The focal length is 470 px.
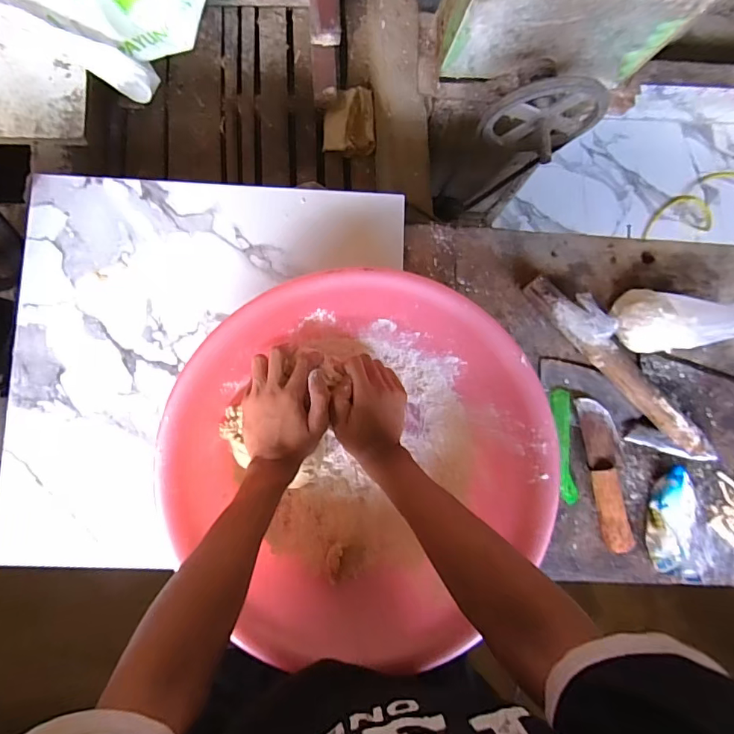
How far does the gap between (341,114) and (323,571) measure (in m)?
0.897

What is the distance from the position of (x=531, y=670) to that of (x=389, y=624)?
206 mm

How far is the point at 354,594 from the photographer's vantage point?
1.820 feet

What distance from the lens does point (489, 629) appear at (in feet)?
1.284

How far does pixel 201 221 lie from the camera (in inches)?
23.61

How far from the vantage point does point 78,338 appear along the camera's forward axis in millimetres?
573

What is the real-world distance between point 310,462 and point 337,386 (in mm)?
102

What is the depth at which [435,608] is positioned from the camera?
1.764ft

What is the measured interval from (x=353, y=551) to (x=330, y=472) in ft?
0.313

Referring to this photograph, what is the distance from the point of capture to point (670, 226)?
1.614 metres

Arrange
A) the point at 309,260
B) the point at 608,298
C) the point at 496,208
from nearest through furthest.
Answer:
1. the point at 309,260
2. the point at 608,298
3. the point at 496,208

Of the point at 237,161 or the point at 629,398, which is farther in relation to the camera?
the point at 237,161

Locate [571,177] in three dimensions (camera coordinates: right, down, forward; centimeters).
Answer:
(69.4, -65.2, 161.4)

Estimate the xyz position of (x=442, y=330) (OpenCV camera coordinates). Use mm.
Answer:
(87, -44, 554)

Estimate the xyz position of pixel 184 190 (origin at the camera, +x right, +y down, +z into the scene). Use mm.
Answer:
(-246, -238, 599)

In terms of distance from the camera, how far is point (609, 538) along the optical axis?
2.119 ft

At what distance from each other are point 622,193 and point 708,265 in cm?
111.3

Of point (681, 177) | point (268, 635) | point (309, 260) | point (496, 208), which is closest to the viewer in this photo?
point (268, 635)

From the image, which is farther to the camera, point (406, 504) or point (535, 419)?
point (535, 419)

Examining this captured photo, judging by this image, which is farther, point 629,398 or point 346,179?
point 346,179

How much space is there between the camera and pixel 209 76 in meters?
1.000

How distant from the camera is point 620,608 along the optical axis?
156.5 centimetres

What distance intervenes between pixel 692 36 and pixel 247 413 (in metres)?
2.227
